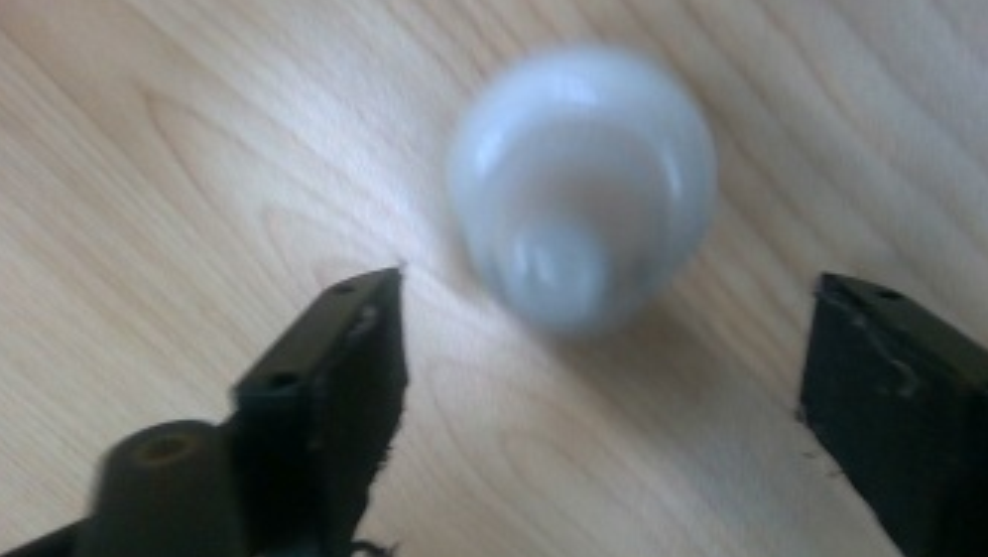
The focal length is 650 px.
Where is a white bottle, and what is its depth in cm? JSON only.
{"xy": [581, 156], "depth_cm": 10.9}
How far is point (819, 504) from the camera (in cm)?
13.6
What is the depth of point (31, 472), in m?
0.152
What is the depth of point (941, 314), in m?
0.122
